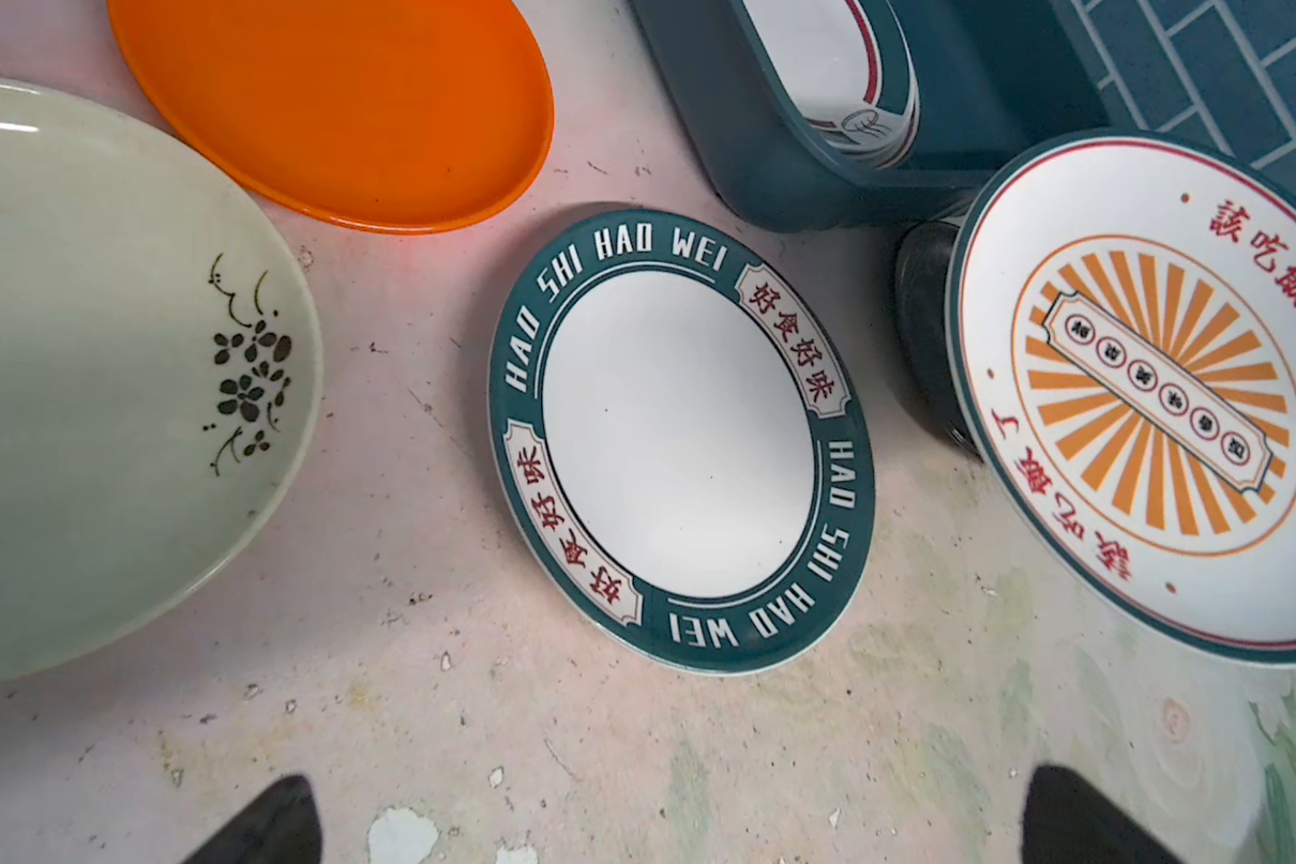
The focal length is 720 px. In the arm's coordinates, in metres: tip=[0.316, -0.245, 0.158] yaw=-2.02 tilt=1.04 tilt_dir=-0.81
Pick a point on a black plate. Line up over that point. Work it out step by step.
Black plate: pixel (919, 330)
Where the gripper would land: (387, 796)
Error right in the picture ≈ 0.245 m
Error up in the picture ≈ 0.210 m
Picture right, in the arm's axes = (cos(yaw), sin(yaw)) = (cos(-2.02), sin(-2.02)) = (-0.434, -0.901)
Picture up, in the arm's axes = (-sin(yaw), cos(yaw)) = (0.901, -0.434)
Move = error right × picture right + error up × picture up = 0.245 × (-0.434, -0.901) + 0.210 × (0.901, -0.434) = (0.083, -0.312) m
Goal = tip + move = (0.316, -0.245) + (0.083, -0.312) = (0.399, -0.557) m
Distance to move = √(0.083² + (-0.312)²) = 0.323 m
Lined up already (within 0.02 m)? 0.323 ≥ 0.02, so no
